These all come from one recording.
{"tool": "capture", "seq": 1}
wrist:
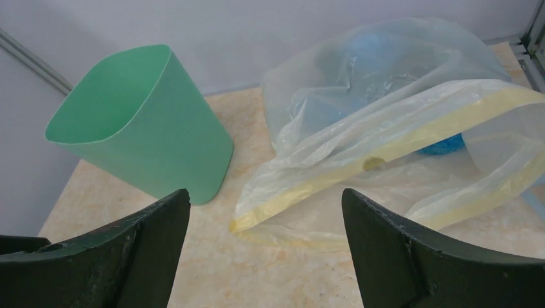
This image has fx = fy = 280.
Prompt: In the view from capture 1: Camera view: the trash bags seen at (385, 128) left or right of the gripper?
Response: right

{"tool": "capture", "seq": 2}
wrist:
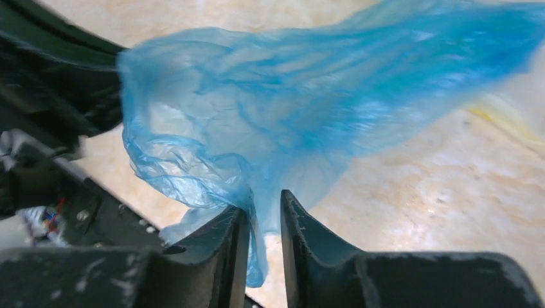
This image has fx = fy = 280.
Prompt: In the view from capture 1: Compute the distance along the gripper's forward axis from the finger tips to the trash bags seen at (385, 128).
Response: about 16 centimetres

